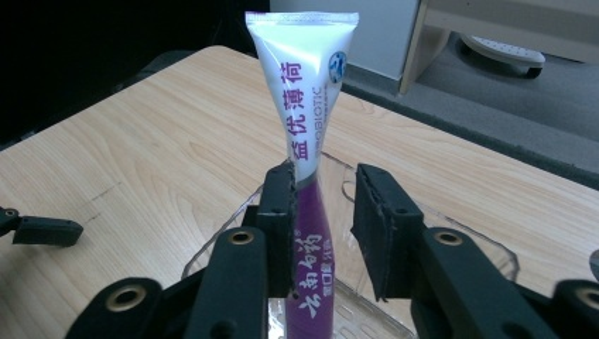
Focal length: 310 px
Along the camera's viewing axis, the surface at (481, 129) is 46.8 in out.
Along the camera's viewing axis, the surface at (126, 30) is 49.9 in out.
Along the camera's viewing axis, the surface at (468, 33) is 42.4 in out.
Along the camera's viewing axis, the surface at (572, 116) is 48.3 in out.
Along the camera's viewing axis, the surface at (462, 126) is 47.3 in out.
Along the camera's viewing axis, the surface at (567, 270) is 9.2 in out.
